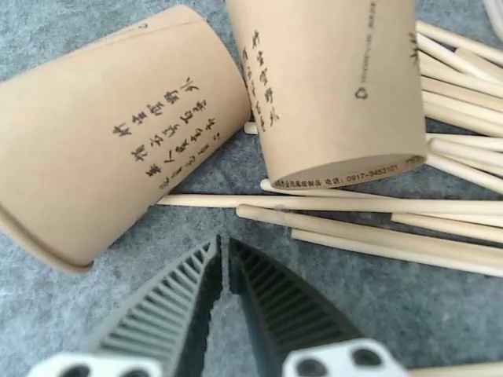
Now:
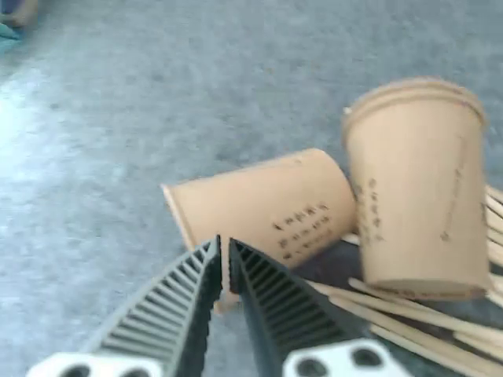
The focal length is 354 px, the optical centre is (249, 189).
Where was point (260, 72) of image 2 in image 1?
out of view
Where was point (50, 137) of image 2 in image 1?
out of view
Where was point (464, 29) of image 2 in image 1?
out of view
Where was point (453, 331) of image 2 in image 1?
[390, 214]
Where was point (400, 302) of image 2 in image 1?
[324, 194]
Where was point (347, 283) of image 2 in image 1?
[259, 187]
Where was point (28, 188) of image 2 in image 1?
out of view
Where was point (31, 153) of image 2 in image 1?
out of view
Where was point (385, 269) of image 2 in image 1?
[288, 159]
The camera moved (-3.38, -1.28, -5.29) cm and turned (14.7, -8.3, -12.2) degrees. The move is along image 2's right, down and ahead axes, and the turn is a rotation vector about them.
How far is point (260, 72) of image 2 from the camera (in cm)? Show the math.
Match in image 1: out of view, so can't triangulate
Estimated depth ≈ 30.2 cm
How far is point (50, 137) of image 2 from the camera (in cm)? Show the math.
Match in image 1: out of view, so can't triangulate
Estimated depth ≈ 29.4 cm
